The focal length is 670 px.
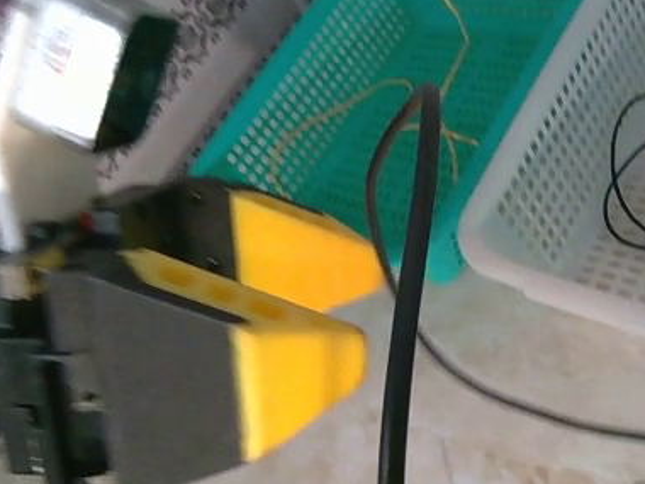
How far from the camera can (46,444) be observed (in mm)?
169

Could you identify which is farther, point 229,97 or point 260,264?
point 229,97

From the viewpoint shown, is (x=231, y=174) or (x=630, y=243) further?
(x=231, y=174)

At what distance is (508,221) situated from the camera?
439 millimetres

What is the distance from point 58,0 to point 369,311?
1.329 feet

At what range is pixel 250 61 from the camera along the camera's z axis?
0.891 metres

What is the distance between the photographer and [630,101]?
0.509 metres

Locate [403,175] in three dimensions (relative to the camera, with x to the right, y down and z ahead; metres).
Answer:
(0.074, -0.060, 0.608)

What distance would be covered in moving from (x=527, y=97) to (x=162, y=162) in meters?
0.508

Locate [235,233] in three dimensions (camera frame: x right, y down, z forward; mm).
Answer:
(-32, -3, 252)

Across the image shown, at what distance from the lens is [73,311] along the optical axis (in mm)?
157

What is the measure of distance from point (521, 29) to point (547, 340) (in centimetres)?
32.6

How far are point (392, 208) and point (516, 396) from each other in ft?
0.695

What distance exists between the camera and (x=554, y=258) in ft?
1.554

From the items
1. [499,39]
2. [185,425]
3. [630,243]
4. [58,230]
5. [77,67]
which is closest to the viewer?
[185,425]

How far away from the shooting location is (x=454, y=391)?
18.73 inches

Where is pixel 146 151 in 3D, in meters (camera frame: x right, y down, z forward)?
(-0.207, -0.106, 0.817)

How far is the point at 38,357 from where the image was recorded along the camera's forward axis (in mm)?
166

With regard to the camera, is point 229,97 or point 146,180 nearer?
point 146,180

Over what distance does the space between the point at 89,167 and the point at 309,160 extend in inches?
17.50

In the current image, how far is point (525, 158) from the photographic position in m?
0.447

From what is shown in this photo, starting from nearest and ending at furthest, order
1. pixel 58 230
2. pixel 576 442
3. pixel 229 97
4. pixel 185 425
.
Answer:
pixel 185 425
pixel 58 230
pixel 576 442
pixel 229 97
